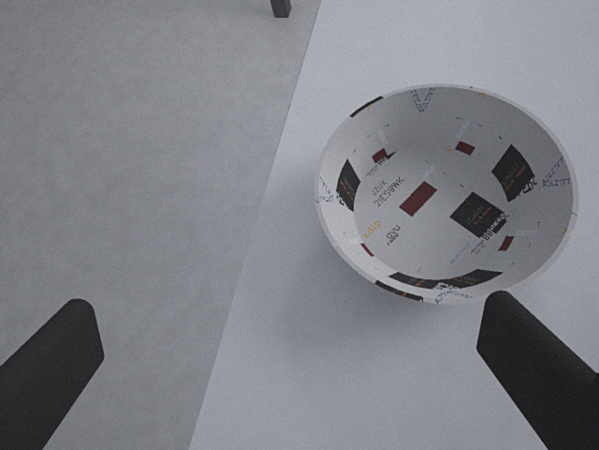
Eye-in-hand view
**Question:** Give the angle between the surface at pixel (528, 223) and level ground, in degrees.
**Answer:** 61

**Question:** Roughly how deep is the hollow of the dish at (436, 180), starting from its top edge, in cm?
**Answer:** 3.1

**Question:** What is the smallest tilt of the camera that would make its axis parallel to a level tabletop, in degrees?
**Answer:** 65

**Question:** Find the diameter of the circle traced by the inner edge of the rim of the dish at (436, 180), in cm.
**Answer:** 11.7

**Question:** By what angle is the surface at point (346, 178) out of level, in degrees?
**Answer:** 61

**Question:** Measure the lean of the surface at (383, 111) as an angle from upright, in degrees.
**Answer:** 27

